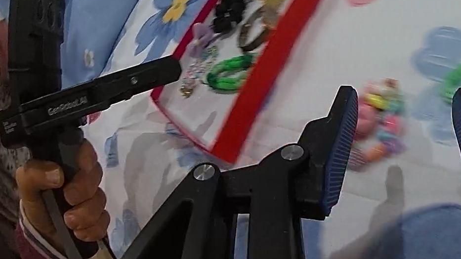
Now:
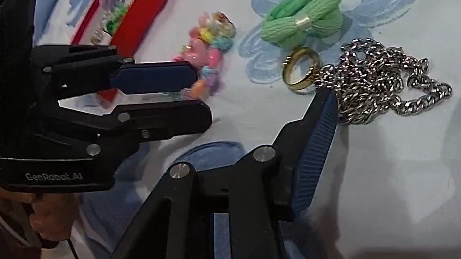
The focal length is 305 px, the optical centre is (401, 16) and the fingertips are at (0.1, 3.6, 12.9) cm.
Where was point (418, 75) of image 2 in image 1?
out of view
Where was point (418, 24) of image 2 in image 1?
out of view
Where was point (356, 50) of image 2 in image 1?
out of view
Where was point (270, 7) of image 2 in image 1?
[442, 71]
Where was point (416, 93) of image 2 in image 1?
out of view
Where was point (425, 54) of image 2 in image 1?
out of view
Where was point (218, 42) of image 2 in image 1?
[393, 107]
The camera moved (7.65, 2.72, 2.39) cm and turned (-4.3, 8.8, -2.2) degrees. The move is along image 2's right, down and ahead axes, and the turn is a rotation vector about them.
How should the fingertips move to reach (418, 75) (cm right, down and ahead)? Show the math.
In image 1: out of view, so can't triangulate
Depth by eye ≈ 13.4 cm
Right of the camera = (x - centre x) × depth / focal length = (418 - 401) × 13.4 / 305 = 0.7 cm
Down from the camera = (y - centre y) × depth / focal length = (75 - 16) × 13.4 / 305 = 2.6 cm
From the fingertips = (right, down, depth) - fingertips = (0.7, 2.6, 13.4) - (0.1, 3.6, 12.9) = (0.6, -1.0, 0.5) cm
Between the fingers? maybe
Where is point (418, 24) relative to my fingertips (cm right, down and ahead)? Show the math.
In image 1: out of view, so can't triangulate
Depth by eye ≈ 15.0 cm
Right of the camera = (x - centre x) × depth / focal length = (418 - 401) × 15.0 / 305 = 0.8 cm
Down from the camera = (y - centre y) × depth / focal length = (24 - 16) × 15.0 / 305 = 0.4 cm
From the fingertips = (right, down, depth) - fingertips = (0.8, 0.4, 15.0) - (0.1, 3.6, 12.9) = (0.7, -3.2, 2.1) cm
Between the fingers? no
